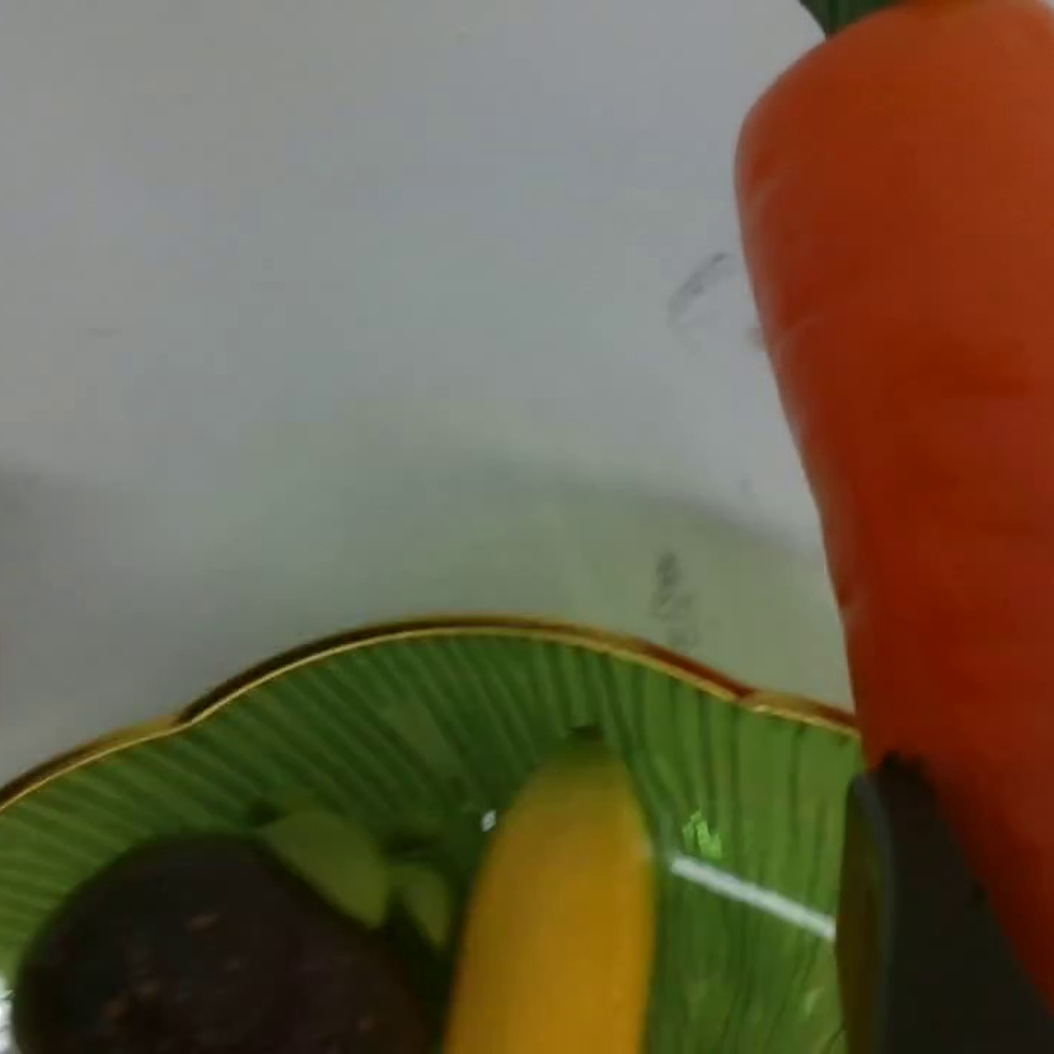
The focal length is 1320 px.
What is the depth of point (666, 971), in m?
0.223
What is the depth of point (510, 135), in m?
0.268
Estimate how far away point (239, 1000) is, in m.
0.181
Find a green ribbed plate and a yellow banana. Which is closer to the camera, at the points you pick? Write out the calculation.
Green ribbed plate: pixel (393, 726), depth ≈ 22.2 cm
Yellow banana: pixel (561, 905), depth ≈ 19.9 cm
Comparison: 19.9 < 22.2
Closer: yellow banana
